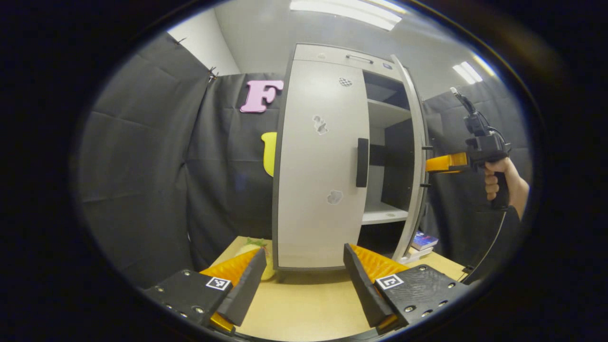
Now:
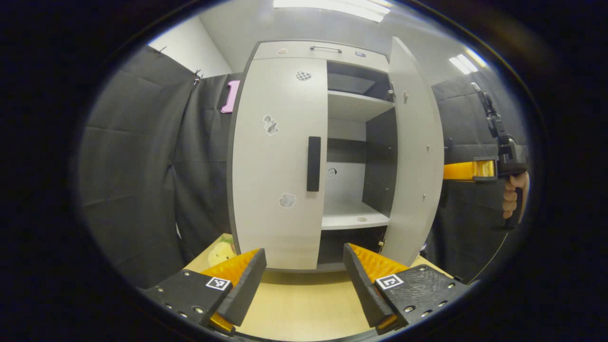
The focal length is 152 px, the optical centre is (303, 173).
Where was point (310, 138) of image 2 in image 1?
[359, 140]
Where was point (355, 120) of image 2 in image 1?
[376, 126]
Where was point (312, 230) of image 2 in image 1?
[354, 225]
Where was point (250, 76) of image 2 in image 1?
[294, 76]
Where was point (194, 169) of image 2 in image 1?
[210, 169]
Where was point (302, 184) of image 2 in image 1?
[348, 182]
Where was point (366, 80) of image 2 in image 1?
[389, 89]
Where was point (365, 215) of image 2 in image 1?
[391, 211]
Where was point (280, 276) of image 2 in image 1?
[310, 275]
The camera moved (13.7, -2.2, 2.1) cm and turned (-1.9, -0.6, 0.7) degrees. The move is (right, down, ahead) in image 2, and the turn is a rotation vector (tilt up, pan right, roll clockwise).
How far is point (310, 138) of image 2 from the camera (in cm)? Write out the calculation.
In image 1: (359, 140)
Lens distortion: too large to triangulate
Estimated depth: about 35.2 cm
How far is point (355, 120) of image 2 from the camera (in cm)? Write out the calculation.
In image 1: (376, 126)
Lens distortion: too large to triangulate
Estimated depth: about 65.3 cm
